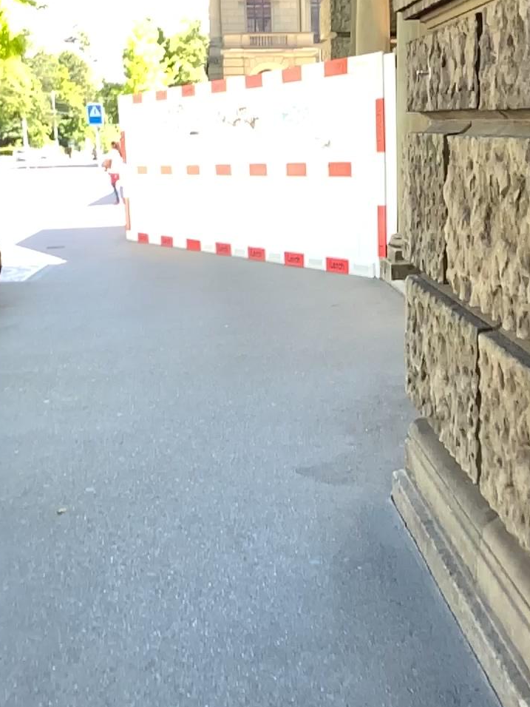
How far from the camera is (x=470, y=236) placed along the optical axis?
10.3 ft

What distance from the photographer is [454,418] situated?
3532mm

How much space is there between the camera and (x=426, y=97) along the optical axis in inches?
144

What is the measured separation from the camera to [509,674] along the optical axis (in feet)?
9.36

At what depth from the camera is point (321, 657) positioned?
3152mm

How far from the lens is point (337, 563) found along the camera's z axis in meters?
3.85

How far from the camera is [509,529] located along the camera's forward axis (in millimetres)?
2829

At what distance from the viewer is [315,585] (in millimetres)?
3667

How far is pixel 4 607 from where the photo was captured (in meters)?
3.66
